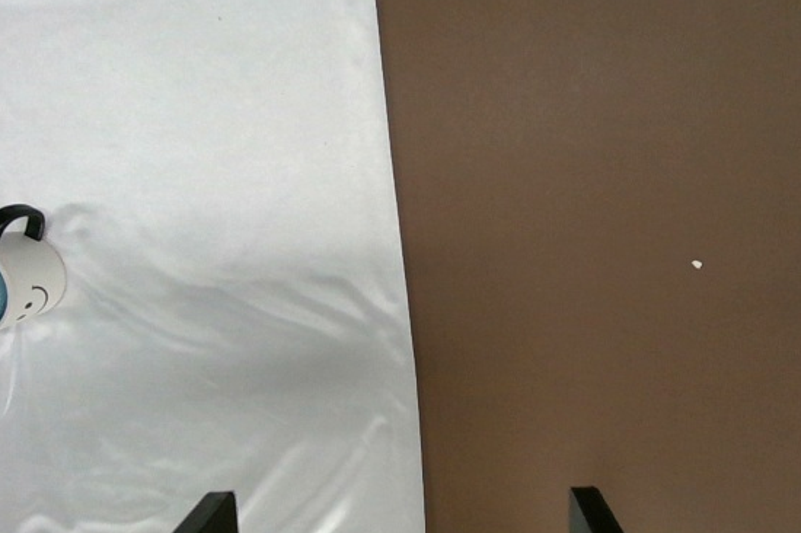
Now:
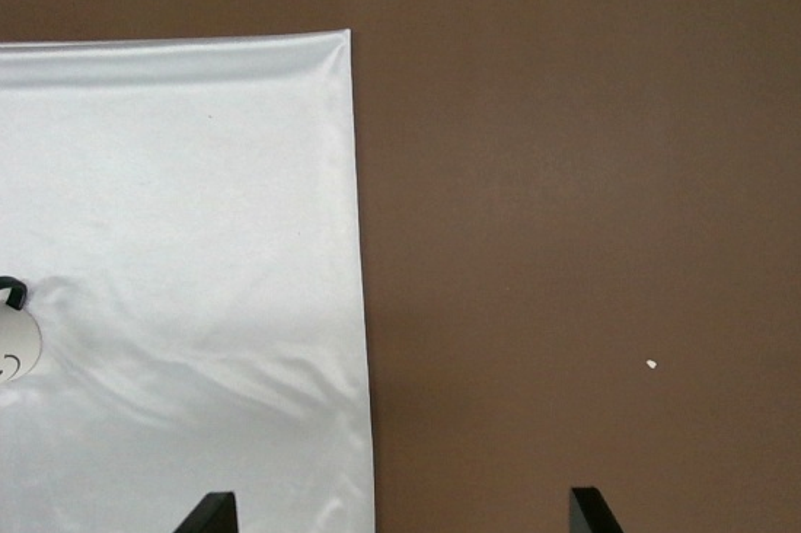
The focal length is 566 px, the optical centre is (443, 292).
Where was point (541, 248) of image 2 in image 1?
[582, 147]
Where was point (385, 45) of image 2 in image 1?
out of view
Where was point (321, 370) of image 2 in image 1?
[357, 287]
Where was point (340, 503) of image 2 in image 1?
[384, 419]
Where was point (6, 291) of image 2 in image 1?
[23, 221]
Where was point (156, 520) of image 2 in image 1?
[201, 446]
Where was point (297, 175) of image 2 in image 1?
[320, 79]
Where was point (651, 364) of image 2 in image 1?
[697, 264]
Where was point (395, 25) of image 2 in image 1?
out of view
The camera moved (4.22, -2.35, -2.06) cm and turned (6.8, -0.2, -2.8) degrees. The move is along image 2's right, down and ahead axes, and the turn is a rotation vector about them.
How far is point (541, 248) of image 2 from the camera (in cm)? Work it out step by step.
Same point in image 1: (582, 147)
Lens distortion: small
Corrected for the turn = (582, 147) rotated by (-6.8, 0.2, 2.8) degrees = (586, 223)
Shift in x = 586 - 541 = 45 px
Pixels from centre = 586 - 443 = 143 px
Depth = (focal length * move right - pixels from centre * move ahead) / shift = (566 * 4.22 - 143 * (-2.06)) / 45 = (2388.52 - (-294.58)) / 45 = 2683.1 / 45 = 59.6 cm
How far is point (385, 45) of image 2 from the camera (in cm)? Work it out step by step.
Same point in image 1: out of view, so can't triangulate
Depth ≈ 56.7 cm
